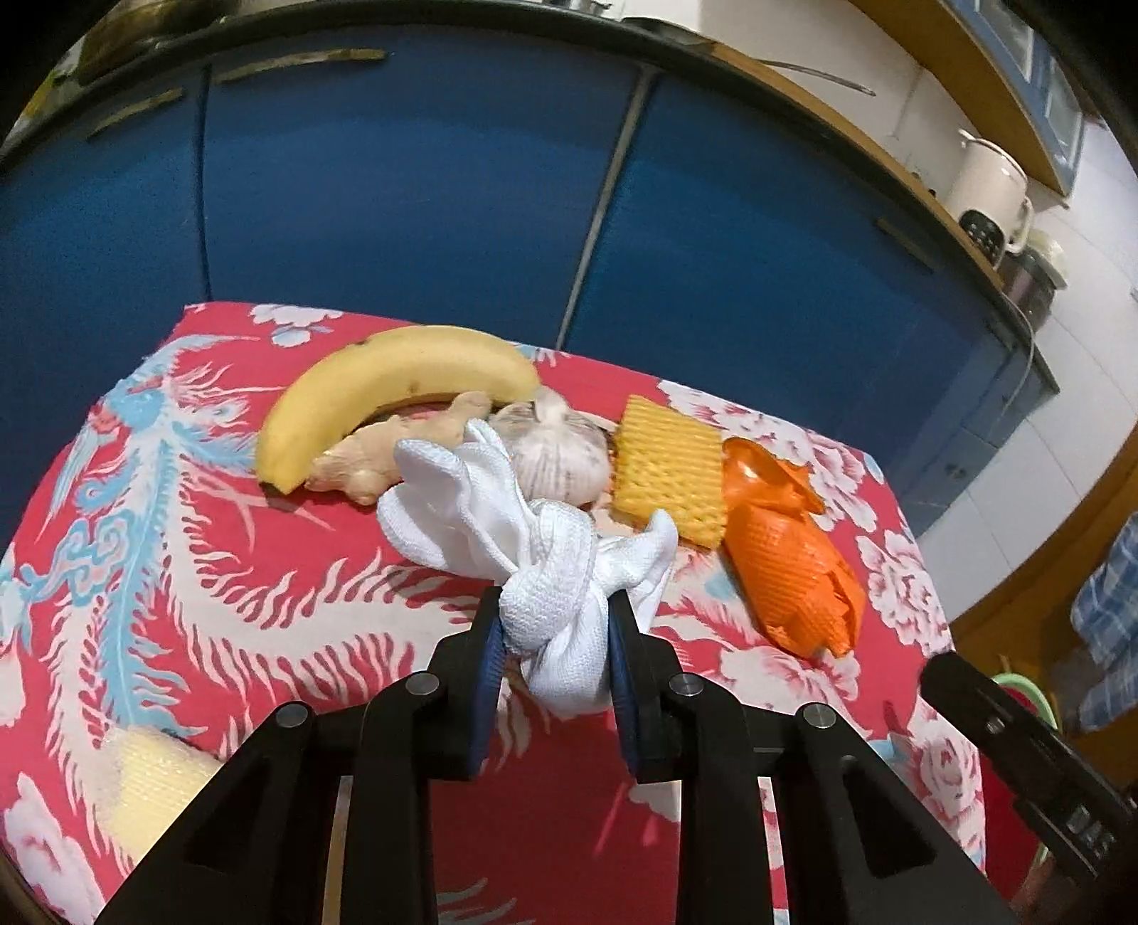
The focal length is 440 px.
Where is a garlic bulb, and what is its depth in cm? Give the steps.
Position in the image: (559, 451)
Edge pixels: (534, 399), (582, 505)
Size in pixels = √((582 - 534)² + (505 - 399)²) = 116 px
Real size ≈ 4.6 cm
Depth = focal length · real size / size in pixels = 440 · 4.6 / 116 = 17.4 cm
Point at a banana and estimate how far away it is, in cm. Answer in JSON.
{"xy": [409, 364], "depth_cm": 19.0}
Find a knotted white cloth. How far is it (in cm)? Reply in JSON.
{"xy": [460, 515], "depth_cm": 10.3}
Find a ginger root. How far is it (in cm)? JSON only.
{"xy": [357, 467], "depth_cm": 15.4}
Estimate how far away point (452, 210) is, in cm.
31.3
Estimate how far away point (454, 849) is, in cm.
9.2
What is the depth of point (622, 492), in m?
0.184
